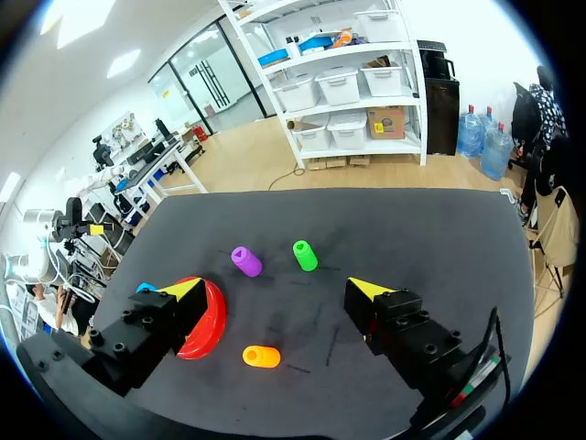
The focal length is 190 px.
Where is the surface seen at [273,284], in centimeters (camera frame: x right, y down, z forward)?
(-1.4, 11.8, 30.9)

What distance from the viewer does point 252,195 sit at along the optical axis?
49.7cm

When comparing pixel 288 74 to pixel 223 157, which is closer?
pixel 288 74

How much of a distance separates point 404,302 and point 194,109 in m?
4.907

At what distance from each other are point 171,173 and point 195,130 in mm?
1161

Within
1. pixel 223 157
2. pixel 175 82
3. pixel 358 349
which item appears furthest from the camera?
pixel 175 82

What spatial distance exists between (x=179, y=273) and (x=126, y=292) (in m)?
0.278

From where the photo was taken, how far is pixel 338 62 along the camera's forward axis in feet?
3.879

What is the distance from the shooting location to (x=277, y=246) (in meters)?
0.359

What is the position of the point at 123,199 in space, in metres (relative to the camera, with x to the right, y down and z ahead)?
(-3.344, -0.310, 3.069)

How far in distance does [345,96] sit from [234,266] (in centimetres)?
123.9

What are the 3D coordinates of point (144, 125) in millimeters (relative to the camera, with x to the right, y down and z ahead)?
(-3506, -2269, 3632)

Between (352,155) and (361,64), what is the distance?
80.3cm

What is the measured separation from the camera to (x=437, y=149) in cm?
116.3

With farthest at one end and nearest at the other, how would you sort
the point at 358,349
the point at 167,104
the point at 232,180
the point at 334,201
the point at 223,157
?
the point at 167,104
the point at 223,157
the point at 232,180
the point at 334,201
the point at 358,349

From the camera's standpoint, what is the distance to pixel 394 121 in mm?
1176

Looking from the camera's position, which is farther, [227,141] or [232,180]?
[227,141]

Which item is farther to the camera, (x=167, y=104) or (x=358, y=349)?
(x=167, y=104)

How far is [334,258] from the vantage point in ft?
0.985

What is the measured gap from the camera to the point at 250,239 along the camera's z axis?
39.7 cm

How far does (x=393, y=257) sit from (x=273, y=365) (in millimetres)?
236

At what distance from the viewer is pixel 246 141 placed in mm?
2867

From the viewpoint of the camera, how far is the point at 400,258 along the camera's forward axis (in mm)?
252
